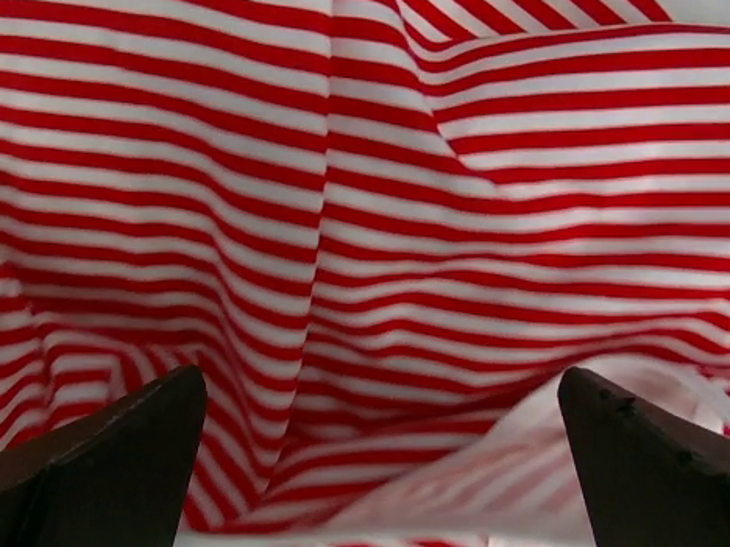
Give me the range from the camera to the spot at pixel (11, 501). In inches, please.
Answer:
In camera coordinates, the spot at pixel (11, 501) has a depth of 3.0 inches.
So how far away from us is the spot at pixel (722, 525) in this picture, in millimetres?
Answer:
The z-distance from the camera to the spot at pixel (722, 525) is 78 millimetres.
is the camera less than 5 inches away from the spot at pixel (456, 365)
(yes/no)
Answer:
No.
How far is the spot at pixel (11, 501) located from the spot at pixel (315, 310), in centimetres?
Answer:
Measured point to point, the spot at pixel (11, 501) and the spot at pixel (315, 310) are 10.1 centimetres apart.
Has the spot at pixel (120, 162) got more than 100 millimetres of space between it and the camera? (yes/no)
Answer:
Yes.
